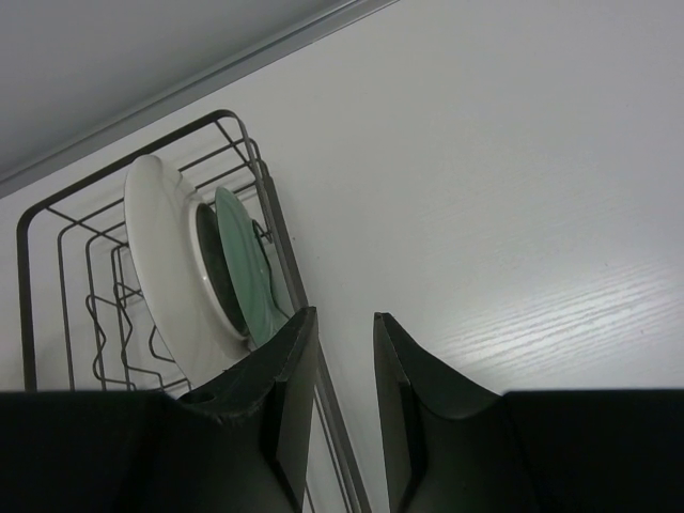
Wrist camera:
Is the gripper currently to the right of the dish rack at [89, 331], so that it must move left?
yes
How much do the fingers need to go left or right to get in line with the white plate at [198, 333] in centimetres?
That's 9.4cm left.
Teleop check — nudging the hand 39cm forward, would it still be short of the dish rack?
no
